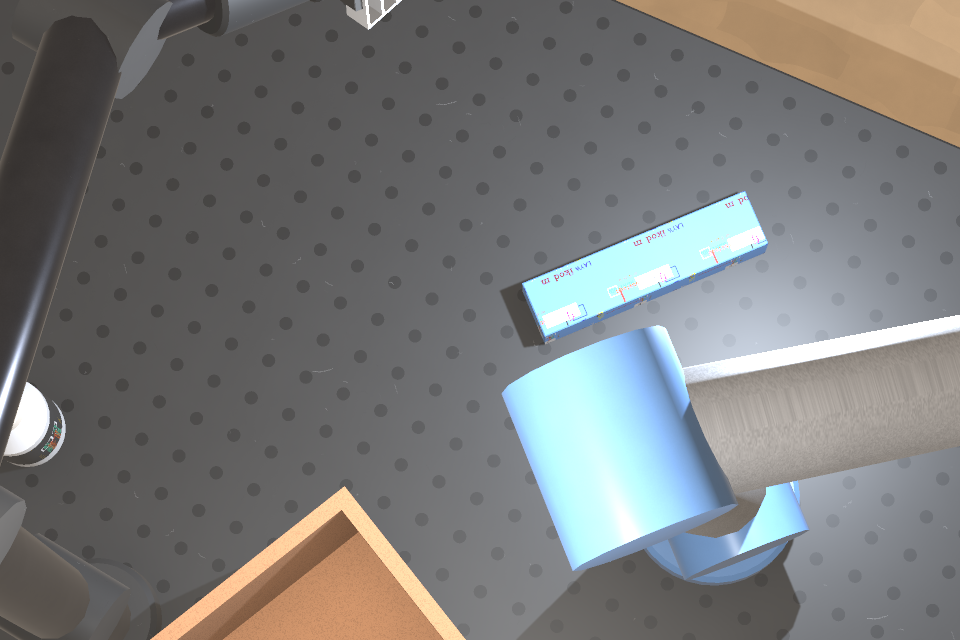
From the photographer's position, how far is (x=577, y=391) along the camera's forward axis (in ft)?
4.93

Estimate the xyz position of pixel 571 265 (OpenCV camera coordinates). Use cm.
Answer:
(6.7, -4.0, 212.8)

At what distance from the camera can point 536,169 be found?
2.18 m

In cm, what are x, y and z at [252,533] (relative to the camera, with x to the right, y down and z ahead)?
(-16.9, 15.8, 214.1)

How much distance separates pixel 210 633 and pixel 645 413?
639 mm

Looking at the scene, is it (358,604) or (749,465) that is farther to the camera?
(358,604)

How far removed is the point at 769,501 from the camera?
2.00 metres

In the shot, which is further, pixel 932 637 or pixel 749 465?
pixel 932 637

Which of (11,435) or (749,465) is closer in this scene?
(749,465)

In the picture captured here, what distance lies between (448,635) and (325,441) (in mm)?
249

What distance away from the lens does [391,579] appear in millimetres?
2129

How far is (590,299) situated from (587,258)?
0.101 ft

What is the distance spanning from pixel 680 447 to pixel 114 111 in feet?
2.70

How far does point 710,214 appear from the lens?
2132 mm

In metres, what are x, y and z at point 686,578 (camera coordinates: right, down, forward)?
(0.145, 0.181, 2.023)

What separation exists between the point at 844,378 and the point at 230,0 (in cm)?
45.4

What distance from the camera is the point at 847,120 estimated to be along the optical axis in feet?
7.15

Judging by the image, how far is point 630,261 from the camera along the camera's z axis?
6.980 ft

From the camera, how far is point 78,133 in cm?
165.8

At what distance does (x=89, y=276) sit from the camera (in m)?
2.18

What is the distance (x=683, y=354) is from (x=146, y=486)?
412mm
